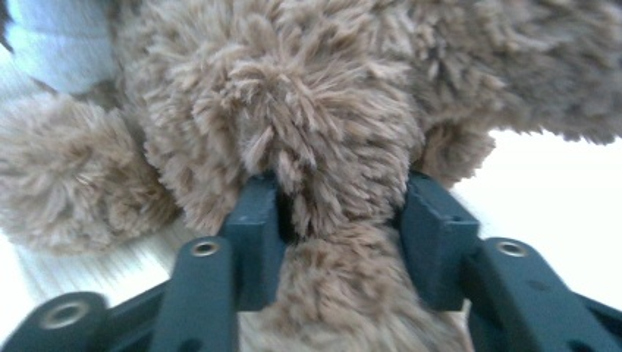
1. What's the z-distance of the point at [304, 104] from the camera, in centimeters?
around 8.1 centimeters
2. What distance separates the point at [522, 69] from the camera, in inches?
around 3.1 inches
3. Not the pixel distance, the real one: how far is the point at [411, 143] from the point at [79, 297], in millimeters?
around 82 millimeters
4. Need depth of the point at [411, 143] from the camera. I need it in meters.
around 0.086 meters
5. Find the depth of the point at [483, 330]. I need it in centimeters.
around 6.3 centimeters
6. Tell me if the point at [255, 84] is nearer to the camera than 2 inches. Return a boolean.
false
